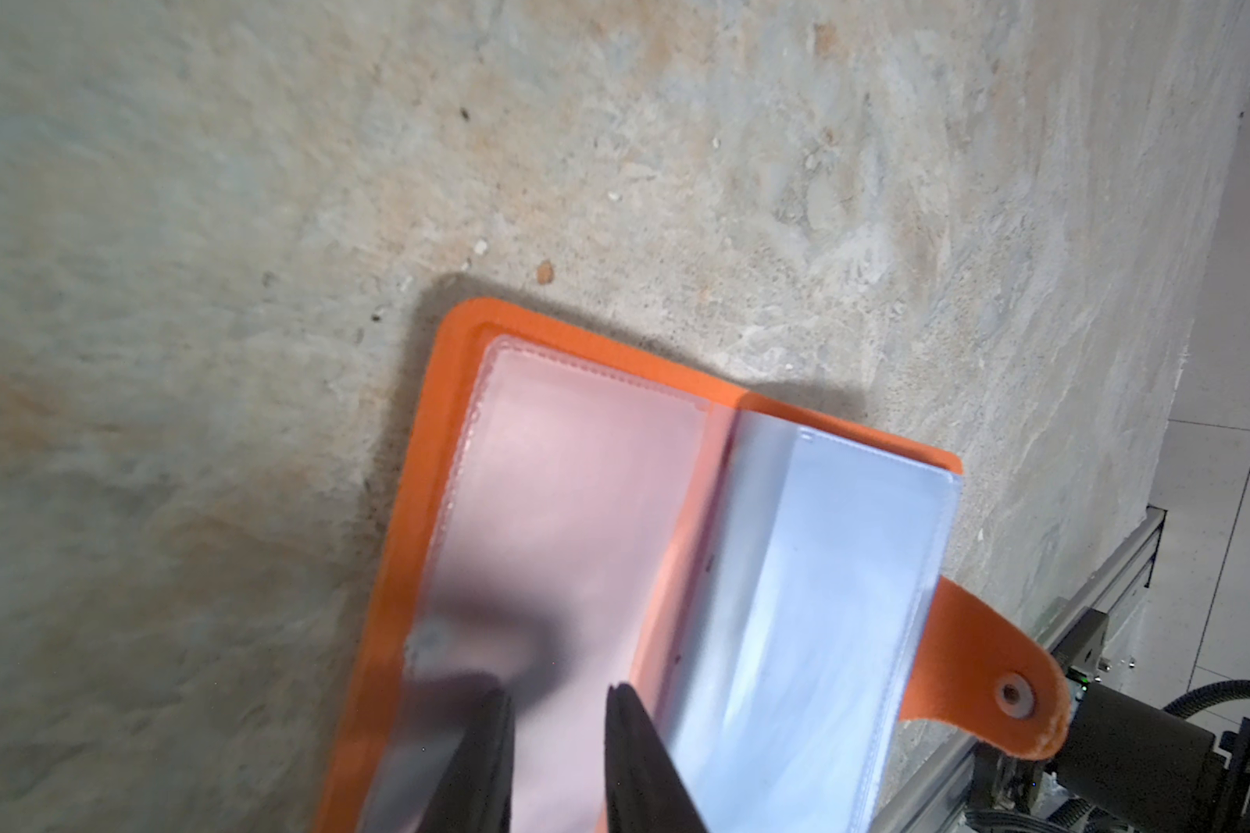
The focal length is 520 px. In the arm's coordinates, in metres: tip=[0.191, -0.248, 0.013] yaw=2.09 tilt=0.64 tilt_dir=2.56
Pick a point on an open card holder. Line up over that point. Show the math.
Open card holder: at (451, 368)
Spot straight below the gripper: (536, 698)
Error right in the image ≈ -0.015 m
Error up in the image ≈ 0.059 m
Image right, in the arm's axes = (cos(yaw), sin(yaw)) = (cos(2.09), sin(2.09)) = (-0.496, 0.868)
Image up, in the arm's axes = (-sin(yaw), cos(yaw)) = (-0.868, -0.496)
Move = error right · image right + error up · image up = -0.015 · (-0.496, 0.868) + 0.059 · (-0.868, -0.496) = (-0.044, -0.042) m
Goal = tip + move = (0.191, -0.248) + (-0.044, -0.042) = (0.147, -0.290) m
Length of the move = √((-0.044)² + (-0.042)²) = 0.061 m
Already lined up (within 0.02 m)? 0.061 ≥ 0.02, so no
